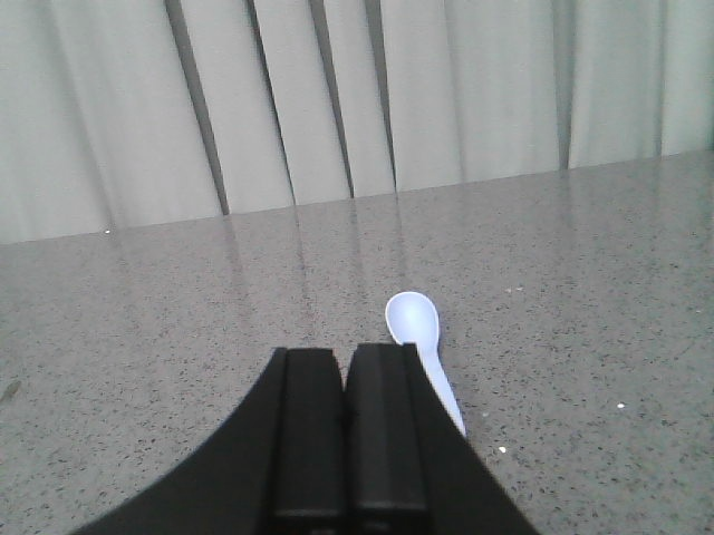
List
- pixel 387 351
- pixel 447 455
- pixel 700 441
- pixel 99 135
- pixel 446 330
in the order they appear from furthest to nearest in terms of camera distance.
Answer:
pixel 99 135
pixel 446 330
pixel 700 441
pixel 387 351
pixel 447 455

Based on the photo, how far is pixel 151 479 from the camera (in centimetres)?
29.8

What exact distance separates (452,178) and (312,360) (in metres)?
0.685

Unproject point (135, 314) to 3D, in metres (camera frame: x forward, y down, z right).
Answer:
(0.499, 0.061, -0.188)

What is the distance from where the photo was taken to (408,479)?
7.2 centimetres

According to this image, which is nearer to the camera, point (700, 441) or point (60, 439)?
point (700, 441)

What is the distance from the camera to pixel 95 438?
0.337 meters

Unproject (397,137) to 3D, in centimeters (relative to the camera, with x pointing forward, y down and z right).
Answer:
(73.4, -14.7, 7.2)

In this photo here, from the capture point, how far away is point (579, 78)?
71.4 centimetres

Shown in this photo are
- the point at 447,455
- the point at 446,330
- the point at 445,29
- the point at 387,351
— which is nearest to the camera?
the point at 447,455

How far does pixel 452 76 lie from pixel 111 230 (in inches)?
20.39

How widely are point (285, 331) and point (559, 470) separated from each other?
226mm

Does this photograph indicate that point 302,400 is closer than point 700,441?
Yes

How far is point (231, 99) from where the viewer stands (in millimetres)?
716

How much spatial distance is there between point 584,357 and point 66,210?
0.706 meters

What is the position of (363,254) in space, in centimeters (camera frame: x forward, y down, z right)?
(56.2, 0.7, 2.0)

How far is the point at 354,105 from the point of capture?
717mm

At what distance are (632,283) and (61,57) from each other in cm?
71.7

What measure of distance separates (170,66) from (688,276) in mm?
622

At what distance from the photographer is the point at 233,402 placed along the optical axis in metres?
0.351

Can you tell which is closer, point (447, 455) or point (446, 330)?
point (447, 455)

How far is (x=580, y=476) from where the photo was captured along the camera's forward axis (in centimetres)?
25.9

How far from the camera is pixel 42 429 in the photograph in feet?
1.159
